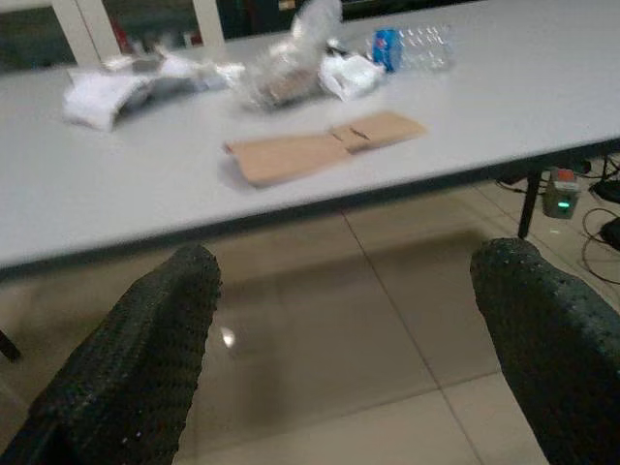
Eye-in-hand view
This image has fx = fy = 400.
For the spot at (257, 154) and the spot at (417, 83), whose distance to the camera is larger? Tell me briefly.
The spot at (417, 83) is further away.
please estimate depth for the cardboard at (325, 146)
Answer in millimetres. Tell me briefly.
Depth: 329 millimetres.
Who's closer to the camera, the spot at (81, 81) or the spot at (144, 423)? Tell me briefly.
The closer one is the spot at (144, 423).
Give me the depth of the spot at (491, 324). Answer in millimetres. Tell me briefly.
92 millimetres or so.
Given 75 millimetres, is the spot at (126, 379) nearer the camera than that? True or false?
true
